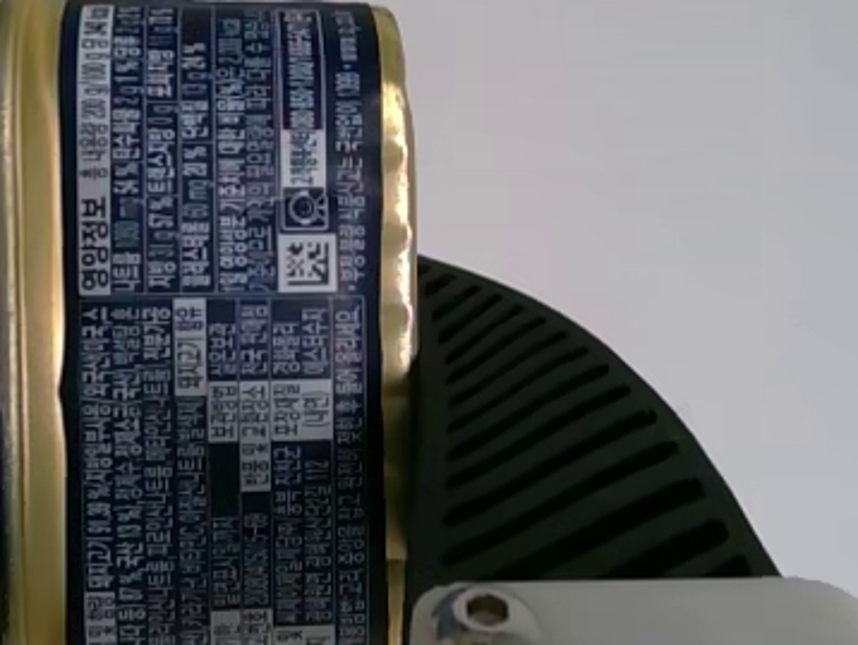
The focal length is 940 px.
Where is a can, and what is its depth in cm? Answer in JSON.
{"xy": [202, 159], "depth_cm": 10.5}
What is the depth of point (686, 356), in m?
0.628
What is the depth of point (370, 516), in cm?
10.7
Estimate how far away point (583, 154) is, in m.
0.573
